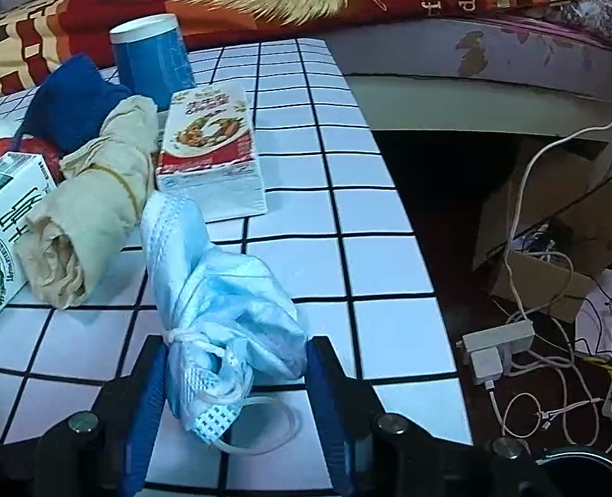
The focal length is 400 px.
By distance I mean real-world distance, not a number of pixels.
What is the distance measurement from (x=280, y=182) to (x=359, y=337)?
110 millimetres

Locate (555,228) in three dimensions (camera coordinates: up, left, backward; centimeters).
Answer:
(4.4, -58.1, -78.3)

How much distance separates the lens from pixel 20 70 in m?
0.44

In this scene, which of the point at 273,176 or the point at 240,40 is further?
the point at 240,40

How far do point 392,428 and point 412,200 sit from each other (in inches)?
35.35

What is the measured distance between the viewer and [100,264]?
157 millimetres

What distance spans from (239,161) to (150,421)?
0.412 ft

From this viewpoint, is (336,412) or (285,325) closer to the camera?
(336,412)

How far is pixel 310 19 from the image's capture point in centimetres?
46.5

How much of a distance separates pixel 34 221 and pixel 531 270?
73.3 cm

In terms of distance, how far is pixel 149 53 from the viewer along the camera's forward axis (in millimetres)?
246

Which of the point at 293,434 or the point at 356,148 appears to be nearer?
the point at 293,434

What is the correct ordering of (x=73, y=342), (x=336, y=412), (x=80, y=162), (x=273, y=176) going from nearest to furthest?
(x=336, y=412) < (x=73, y=342) < (x=80, y=162) < (x=273, y=176)

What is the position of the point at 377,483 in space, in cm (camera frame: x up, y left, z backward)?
(-4.7, -1.7, -7.0)

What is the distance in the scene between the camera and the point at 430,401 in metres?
0.13

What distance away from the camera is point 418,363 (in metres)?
0.14

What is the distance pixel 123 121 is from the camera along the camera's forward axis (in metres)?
0.19

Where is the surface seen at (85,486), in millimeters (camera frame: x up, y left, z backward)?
(-46, 39, -56)

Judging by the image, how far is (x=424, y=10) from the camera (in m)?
0.48

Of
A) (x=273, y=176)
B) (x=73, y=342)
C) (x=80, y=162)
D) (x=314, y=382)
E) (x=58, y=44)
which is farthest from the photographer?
(x=58, y=44)

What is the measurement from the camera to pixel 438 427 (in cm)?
12.2

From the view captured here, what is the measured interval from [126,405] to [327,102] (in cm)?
28.1

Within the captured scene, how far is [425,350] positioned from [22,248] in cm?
18.8
